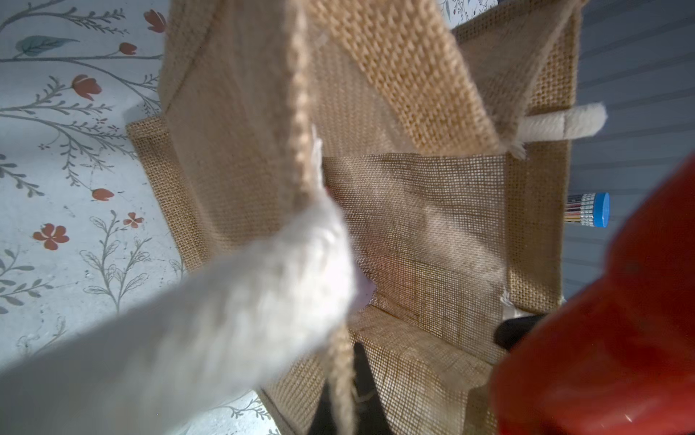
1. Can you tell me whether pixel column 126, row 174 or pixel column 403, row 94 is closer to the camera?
pixel column 403, row 94
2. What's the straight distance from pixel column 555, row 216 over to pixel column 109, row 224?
31.7 cm
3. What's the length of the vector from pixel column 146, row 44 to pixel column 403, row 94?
25.1 cm
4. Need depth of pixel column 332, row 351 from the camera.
6.8 cm
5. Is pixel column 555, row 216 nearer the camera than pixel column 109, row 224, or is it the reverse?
pixel column 555, row 216
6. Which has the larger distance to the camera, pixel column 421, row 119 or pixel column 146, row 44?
pixel column 146, row 44
